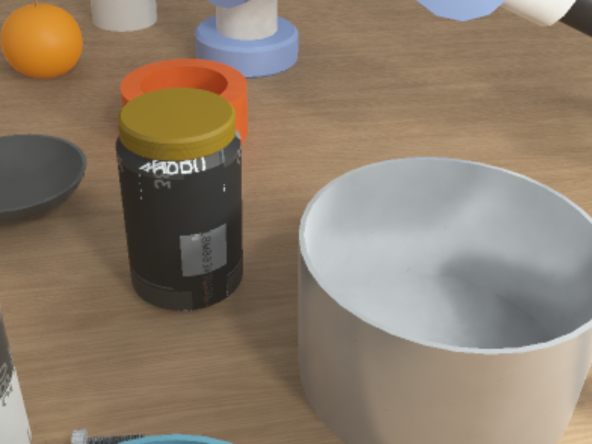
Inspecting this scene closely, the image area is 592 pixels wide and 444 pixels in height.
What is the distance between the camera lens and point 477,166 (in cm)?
46.6

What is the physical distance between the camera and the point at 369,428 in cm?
38.8

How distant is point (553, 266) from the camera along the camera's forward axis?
457 millimetres

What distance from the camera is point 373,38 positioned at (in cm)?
87.8

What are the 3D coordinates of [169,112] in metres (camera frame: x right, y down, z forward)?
(-0.074, -0.064, 0.439)

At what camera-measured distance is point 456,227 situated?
0.494m

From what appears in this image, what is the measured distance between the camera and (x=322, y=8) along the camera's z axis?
37.70 inches

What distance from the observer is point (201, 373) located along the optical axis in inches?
17.63

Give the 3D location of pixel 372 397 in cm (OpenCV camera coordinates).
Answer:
(3.8, 8.7, 37.4)

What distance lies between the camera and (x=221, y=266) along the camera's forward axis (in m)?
0.474

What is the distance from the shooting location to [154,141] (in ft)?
1.359

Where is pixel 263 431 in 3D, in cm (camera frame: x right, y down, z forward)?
(-1.7, 11.3, 41.6)
